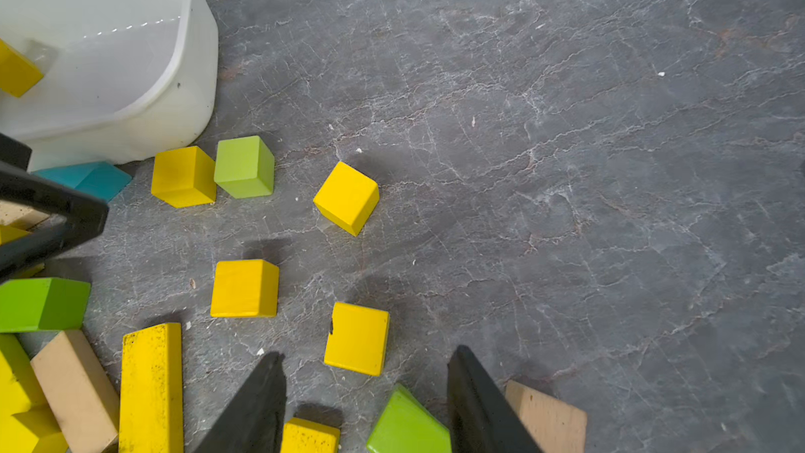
Project the fingertip-to-yellow block at <151, 389> vector onto the approach axis: how long is it (centimetres)? Digits only.
6.4
Up or down, going by the wrist camera, to point the end effector at the yellow block at <151, 389>?
down
How far is it from the fingertips to the green block at <245, 157> (centimetres)? Digits only.
17.0
What's the remaining forward stroke to the cube at <245, 282> (centimetres)? Digits only.
9.1
Estimate the left/right move needed to align the gripper with the cube at <245, 282>. (Unit: centimetres)
left 7.1
How far to the side of the end effector does the yellow block at <151, 389> lie (centimetres)?
left 12.5
